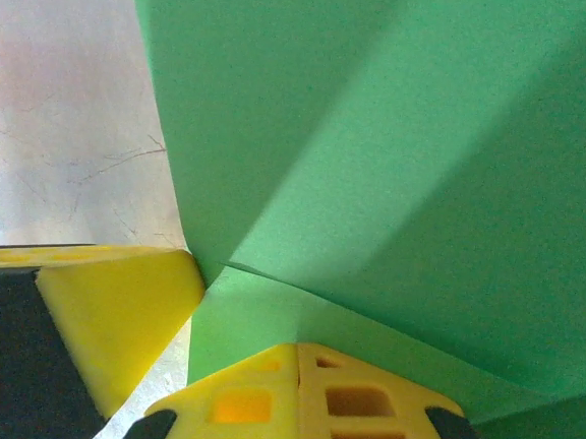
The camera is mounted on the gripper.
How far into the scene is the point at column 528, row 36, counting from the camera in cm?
It's about 4.8 cm away.
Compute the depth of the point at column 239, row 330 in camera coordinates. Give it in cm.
About 10.8 cm from the camera.
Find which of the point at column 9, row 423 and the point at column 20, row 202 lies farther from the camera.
The point at column 20, row 202 is deeper.
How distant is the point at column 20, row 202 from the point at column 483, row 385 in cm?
Around 23.4 cm.
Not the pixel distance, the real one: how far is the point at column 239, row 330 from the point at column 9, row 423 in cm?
My estimate is 5.2 cm.
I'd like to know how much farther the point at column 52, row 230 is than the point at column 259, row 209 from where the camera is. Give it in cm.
Depth difference is 10.2 cm.
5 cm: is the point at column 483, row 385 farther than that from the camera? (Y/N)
Y
